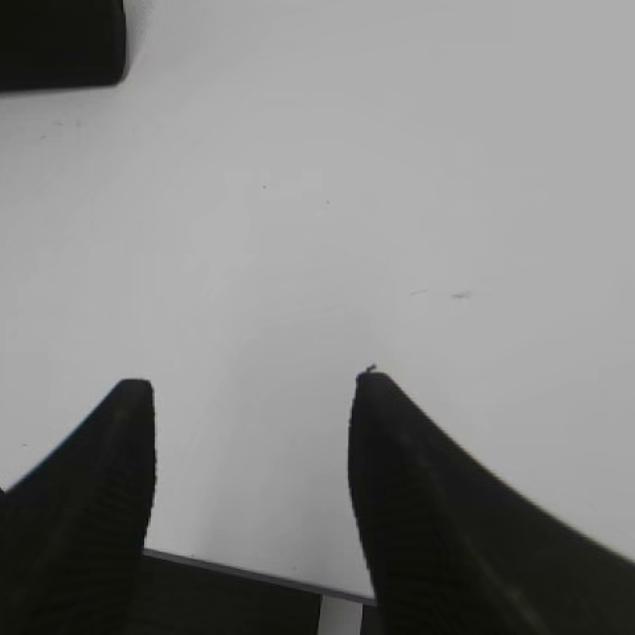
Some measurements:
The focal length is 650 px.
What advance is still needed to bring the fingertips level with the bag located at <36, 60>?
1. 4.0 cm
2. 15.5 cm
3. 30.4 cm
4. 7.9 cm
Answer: 3
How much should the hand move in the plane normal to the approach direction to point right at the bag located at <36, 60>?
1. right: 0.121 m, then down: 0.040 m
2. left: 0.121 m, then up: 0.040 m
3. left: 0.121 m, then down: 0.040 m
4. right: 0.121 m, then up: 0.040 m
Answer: 2
